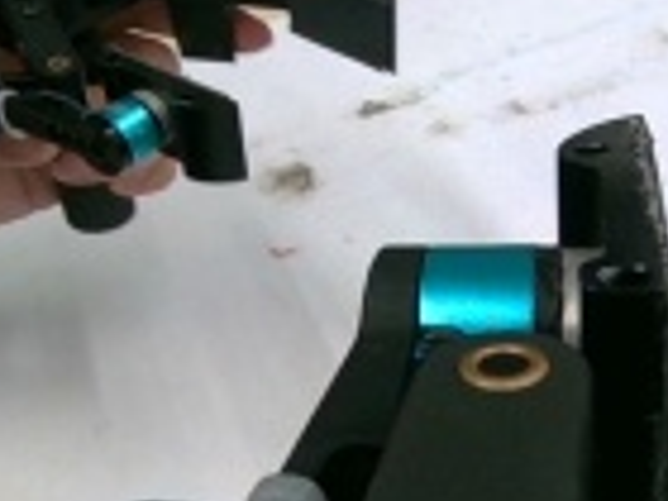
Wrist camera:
Measured in 3D, the distance from the surface at <412, 403> to the surface at <665, 369> is 2.5 centimeters.
Looking at the surface at <140, 207> and the surface at <665, 369>, the one further back is the surface at <140, 207>.
The surface at <412, 403> has a depth from the camera of 7.3 centimeters.
The surface at <207, 250> has a depth from the camera of 45.4 centimeters.
From the surface at <7, 427> to the surface at <317, 279> it is 11.9 centimeters.
The surface at <2, 431> lies at roughly 39.2 centimeters from the camera.
Going straight from the surface at <140, 207> to the surface at <2, 431> covers 13.3 centimeters.
The estimated depth of the surface at <7, 427> from the camera is 39.3 centimeters.
